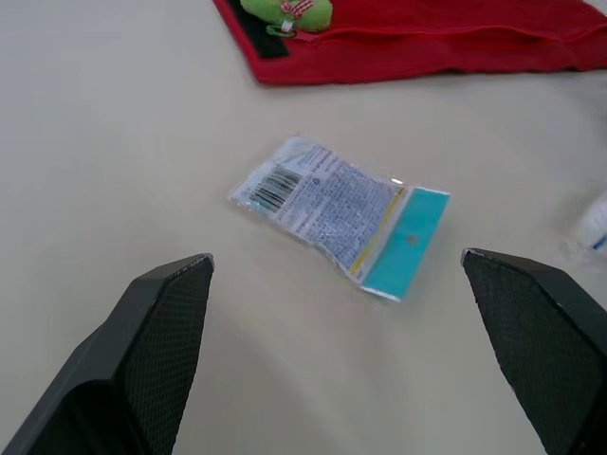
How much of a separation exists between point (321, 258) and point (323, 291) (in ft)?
0.056

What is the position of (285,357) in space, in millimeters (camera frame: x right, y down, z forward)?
(-8, 48, 139)

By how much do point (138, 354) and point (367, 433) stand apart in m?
0.097

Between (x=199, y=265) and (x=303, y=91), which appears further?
(x=303, y=91)

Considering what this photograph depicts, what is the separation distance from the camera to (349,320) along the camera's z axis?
156mm

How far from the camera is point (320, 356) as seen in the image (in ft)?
0.469

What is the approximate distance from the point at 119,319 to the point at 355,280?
11.7 cm

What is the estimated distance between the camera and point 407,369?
0.478 feet

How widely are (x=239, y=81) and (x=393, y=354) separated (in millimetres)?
190

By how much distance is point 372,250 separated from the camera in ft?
0.588

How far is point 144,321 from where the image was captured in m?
0.064

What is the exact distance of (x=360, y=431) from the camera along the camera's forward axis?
0.129 meters

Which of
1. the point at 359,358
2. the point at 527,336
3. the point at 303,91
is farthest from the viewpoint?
the point at 303,91

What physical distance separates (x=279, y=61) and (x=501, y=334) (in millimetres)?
238

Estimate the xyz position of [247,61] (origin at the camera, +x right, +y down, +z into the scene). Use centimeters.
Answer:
(-4.1, -11.6, 26.0)

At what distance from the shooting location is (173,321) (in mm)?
74

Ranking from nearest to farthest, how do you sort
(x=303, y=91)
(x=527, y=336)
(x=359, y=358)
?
(x=527, y=336)
(x=359, y=358)
(x=303, y=91)

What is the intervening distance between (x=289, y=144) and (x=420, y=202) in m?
0.077

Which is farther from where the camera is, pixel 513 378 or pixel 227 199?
pixel 227 199

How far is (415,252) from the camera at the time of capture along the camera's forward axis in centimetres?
17.8

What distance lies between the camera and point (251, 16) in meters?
0.294

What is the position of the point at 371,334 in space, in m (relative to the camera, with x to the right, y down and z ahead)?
(0.026, 0.043, 0.154)

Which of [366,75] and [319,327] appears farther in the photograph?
[366,75]
